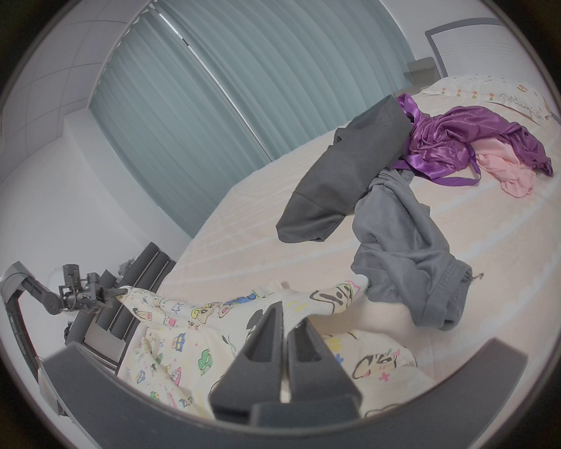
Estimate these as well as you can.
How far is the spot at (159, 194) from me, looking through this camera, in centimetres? About 170.0cm.
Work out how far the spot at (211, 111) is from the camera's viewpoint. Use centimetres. About 108.9cm.
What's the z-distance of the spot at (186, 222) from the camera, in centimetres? About 199.5cm.
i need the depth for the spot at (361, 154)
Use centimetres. About 18.6cm.
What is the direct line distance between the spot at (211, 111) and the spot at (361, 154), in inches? About 58.6in.
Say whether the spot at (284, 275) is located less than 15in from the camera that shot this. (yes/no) Yes.
